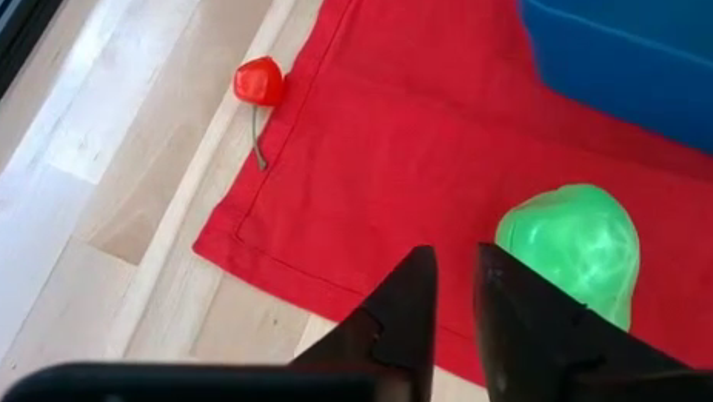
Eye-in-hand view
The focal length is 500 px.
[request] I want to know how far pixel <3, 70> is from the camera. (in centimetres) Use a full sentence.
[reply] In camera coordinates, pixel <3, 70> has a depth of 31 cm.
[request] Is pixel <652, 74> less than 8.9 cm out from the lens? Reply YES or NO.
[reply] NO.
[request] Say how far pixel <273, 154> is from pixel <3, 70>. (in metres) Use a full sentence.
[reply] Measured in 3D, the distance from pixel <273, 154> to pixel <3, 70> is 0.19 m.
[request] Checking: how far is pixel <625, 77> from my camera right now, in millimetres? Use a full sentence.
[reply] From the viewpoint of this photo, pixel <625, 77> is 172 mm away.
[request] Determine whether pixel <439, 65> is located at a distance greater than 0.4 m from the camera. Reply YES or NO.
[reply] NO.
